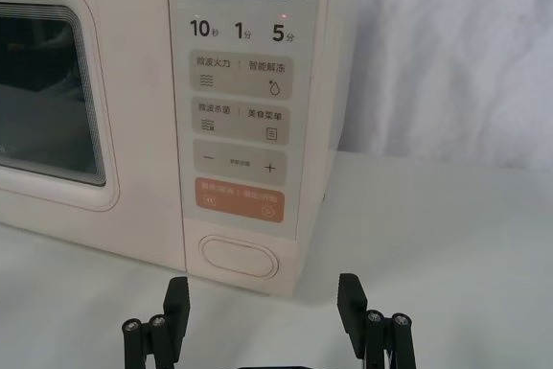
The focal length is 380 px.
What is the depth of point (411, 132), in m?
0.575
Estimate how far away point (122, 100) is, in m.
0.238
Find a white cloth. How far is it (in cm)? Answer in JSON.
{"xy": [451, 84], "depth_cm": 53.6}
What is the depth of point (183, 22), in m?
0.203
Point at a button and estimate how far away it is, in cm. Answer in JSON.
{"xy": [232, 255], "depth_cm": 27.0}
